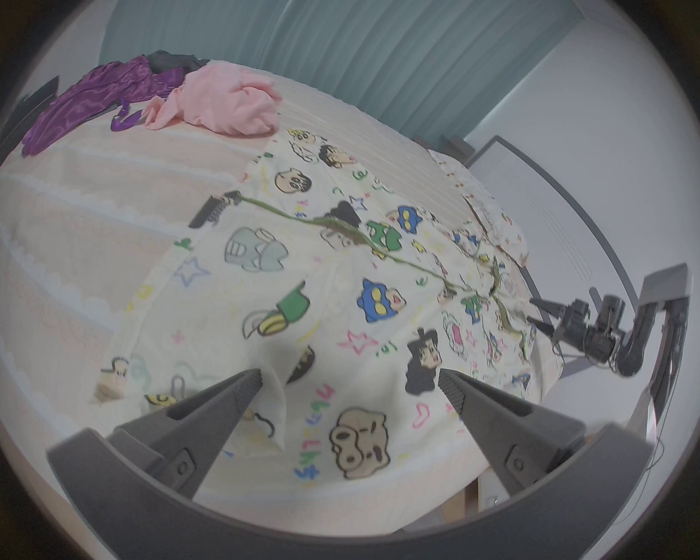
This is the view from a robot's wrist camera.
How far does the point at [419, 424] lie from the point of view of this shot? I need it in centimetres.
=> About 11.8 cm.
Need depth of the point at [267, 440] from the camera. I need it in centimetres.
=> Maybe 7.5 cm.
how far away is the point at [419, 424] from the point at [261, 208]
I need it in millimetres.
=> Straight line: 223 mm.
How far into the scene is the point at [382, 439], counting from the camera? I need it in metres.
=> Its depth is about 0.102 m.
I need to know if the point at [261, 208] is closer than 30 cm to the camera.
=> Yes
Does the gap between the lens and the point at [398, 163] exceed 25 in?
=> No
